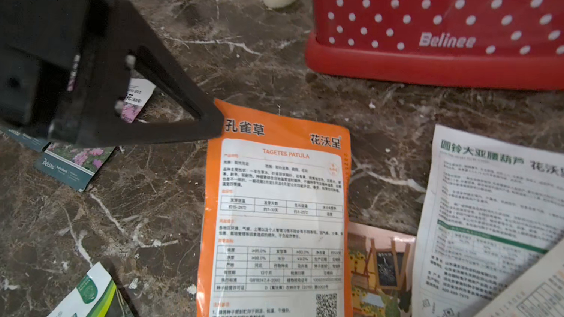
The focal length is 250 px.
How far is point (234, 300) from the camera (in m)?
0.151
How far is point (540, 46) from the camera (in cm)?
20.3
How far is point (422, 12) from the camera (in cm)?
21.1
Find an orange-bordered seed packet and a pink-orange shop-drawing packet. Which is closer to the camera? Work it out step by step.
Orange-bordered seed packet: pixel (279, 237), depth ≈ 16.6 cm
Pink-orange shop-drawing packet: pixel (379, 260), depth ≈ 19.9 cm
Depths: 16.6 < 19.9
Closer to the camera: orange-bordered seed packet
